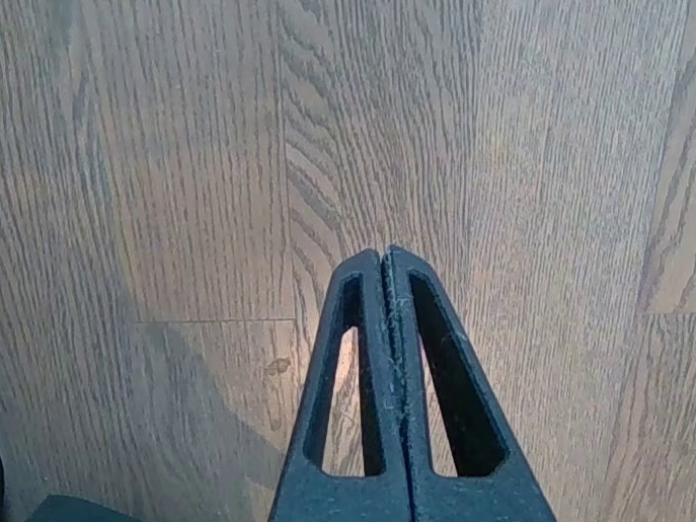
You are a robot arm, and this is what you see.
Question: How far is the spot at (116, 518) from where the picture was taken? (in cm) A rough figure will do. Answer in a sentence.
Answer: The z-distance from the camera to the spot at (116, 518) is 53 centimeters.

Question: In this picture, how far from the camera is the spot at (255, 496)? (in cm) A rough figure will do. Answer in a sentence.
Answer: Measured from the camera, the spot at (255, 496) is 54 centimeters away.

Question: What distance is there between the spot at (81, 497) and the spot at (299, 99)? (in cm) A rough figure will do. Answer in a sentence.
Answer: Taking depth into account, the spot at (81, 497) and the spot at (299, 99) are 38 centimeters apart.

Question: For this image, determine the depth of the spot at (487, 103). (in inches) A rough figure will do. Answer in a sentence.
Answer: The spot at (487, 103) sits 17 inches from the camera.

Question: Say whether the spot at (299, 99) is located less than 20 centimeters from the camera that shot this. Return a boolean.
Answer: False

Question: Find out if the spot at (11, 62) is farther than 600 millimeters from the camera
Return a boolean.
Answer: False

